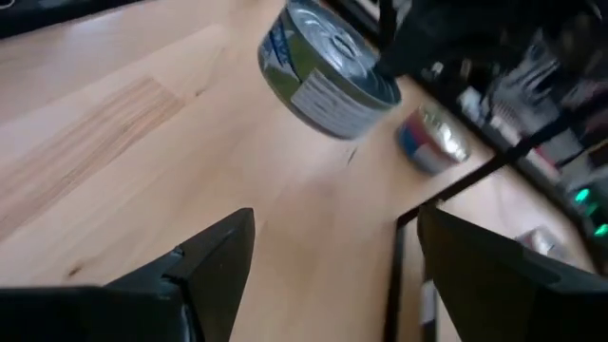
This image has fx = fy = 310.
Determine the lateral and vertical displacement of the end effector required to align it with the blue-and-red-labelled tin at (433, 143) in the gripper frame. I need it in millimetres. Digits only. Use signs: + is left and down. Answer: [-129, 34]
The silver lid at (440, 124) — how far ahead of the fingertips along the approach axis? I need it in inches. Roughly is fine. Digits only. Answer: 10
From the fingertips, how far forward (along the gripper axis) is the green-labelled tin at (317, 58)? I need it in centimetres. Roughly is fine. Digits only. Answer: 6
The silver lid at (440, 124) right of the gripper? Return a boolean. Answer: True
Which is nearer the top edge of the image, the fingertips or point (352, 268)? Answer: The fingertips
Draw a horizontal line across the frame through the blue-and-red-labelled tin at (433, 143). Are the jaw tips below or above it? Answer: Below
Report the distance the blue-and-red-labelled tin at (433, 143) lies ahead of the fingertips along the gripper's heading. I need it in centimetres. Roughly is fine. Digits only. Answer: 23
